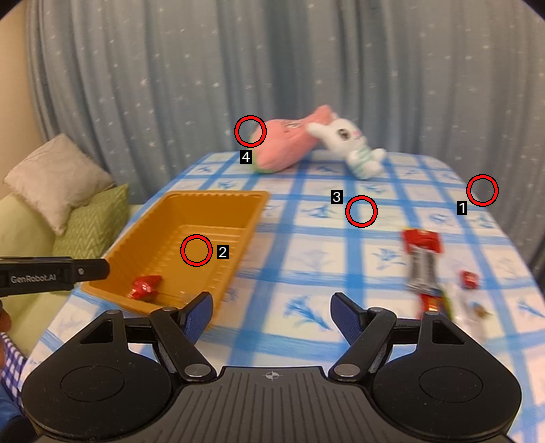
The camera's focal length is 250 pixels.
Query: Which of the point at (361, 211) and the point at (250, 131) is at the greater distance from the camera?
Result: point at (250, 131)
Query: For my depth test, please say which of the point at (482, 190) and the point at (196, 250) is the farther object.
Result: point at (482, 190)
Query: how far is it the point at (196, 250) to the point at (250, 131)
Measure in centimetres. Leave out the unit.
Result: 56
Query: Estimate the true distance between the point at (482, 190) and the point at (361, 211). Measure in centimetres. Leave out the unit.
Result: 73
